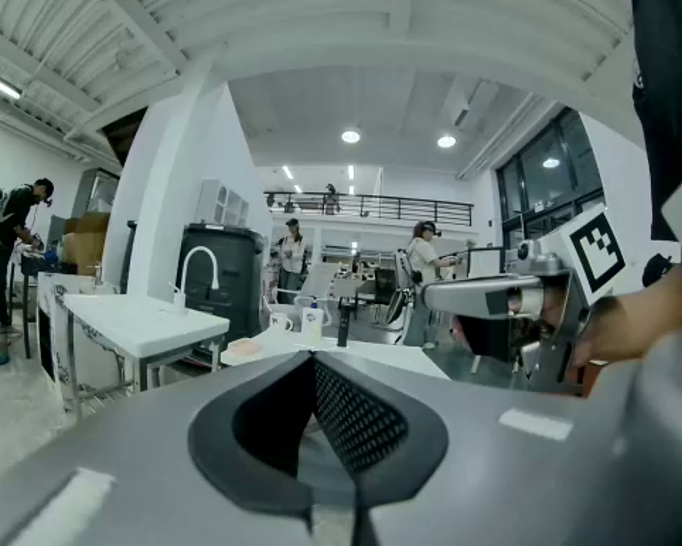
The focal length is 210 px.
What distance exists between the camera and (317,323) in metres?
0.873

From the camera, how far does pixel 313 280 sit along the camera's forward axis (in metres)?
1.965

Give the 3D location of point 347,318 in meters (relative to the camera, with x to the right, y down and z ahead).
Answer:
(0.028, 0.189, 0.879)

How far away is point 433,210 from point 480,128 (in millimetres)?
2849

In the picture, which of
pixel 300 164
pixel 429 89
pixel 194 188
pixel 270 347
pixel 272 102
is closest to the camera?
pixel 270 347

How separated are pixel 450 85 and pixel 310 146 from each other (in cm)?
440.0

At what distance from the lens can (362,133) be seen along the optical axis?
19.261ft

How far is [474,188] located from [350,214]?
4.355 meters

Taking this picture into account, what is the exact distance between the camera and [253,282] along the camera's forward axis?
145.2 cm

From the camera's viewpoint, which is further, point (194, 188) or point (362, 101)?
point (362, 101)

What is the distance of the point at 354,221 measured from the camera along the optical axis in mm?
6569

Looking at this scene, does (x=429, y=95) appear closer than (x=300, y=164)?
Yes

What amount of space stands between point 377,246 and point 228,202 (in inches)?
192.40

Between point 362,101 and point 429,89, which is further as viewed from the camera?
point 362,101

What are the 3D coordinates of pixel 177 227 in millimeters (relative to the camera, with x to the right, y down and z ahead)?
(-1065, -289, 1130)

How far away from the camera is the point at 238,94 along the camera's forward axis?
4.085 meters

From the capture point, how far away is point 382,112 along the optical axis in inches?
196.98

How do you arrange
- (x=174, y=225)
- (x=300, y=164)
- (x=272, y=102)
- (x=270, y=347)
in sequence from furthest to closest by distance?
(x=300, y=164), (x=272, y=102), (x=174, y=225), (x=270, y=347)

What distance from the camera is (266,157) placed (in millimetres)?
6296

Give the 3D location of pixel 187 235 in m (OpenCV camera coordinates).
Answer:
(-1.057, -0.247, 1.229)

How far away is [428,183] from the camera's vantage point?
667.9cm

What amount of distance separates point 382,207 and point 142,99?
6.436 meters

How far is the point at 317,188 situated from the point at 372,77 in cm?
396.7
